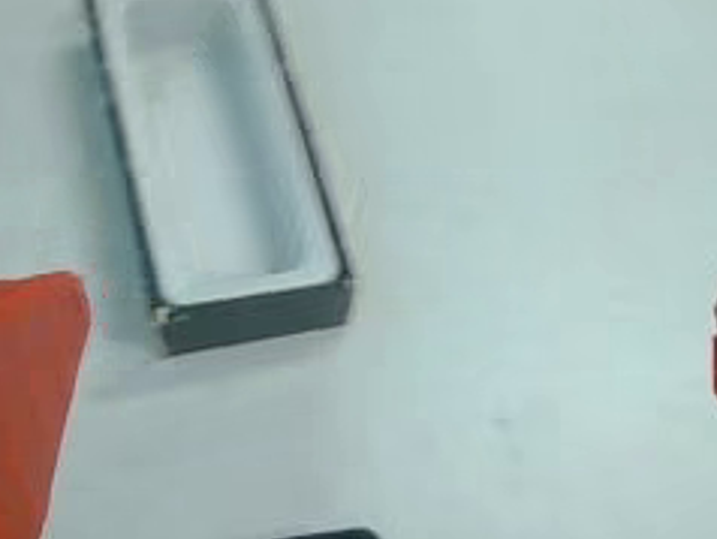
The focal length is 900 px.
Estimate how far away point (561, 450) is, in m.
0.229
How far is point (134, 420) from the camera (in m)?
0.214
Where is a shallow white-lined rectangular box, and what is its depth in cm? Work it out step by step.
Position in the image: (212, 191)
Edges: (125, 174), (307, 134)
Size in the image = sqrt((307 - 125)**2 + (174 - 134)**2) = 186 px
True size ~ 4.7 cm
Depth = focal length * true size / size in the image = 900 * 4.7 / 186 = 22.7 cm
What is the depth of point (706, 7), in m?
0.310
